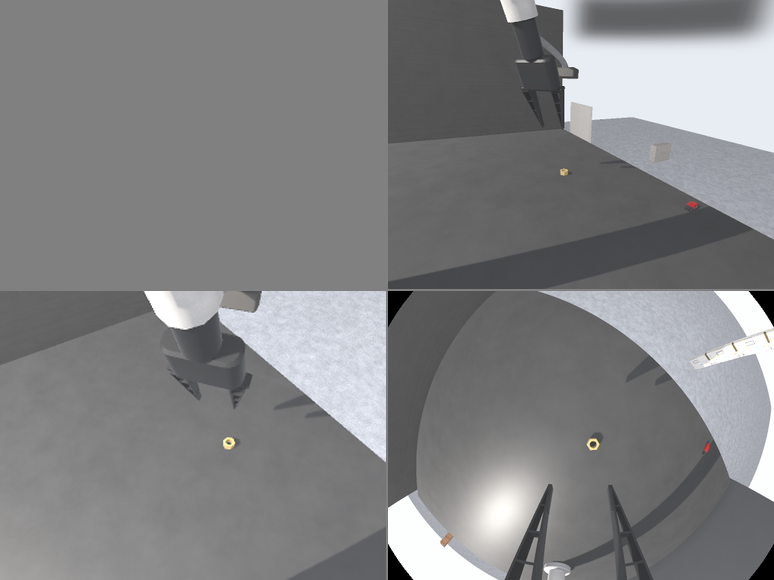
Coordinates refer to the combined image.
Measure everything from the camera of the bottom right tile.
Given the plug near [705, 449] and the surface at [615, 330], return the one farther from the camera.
The plug near [705, 449], I'd say.
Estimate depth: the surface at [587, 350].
Approximately 22.0 cm.
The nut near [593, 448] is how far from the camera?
Close to 23.9 cm.
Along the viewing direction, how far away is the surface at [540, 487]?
About 25.8 cm.
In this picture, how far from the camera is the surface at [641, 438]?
Roughly 24.7 cm.
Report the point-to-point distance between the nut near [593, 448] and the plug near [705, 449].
About 29.8 cm, straight-line.
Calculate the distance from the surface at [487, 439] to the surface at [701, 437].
About 49.4 cm, straight-line.
